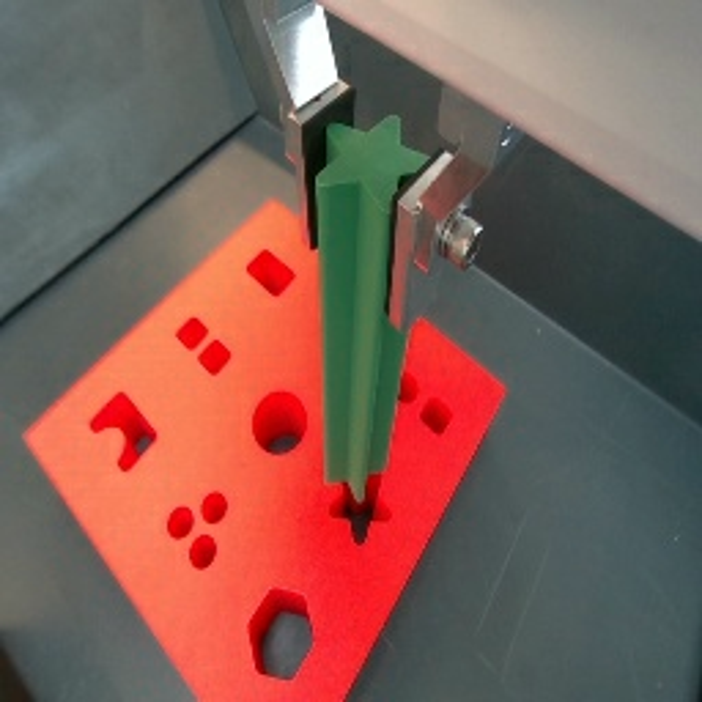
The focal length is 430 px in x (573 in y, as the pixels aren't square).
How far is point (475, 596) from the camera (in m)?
0.29
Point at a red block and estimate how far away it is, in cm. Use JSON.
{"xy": [176, 453], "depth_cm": 27.0}
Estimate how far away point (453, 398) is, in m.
0.29
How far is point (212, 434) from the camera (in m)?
0.28
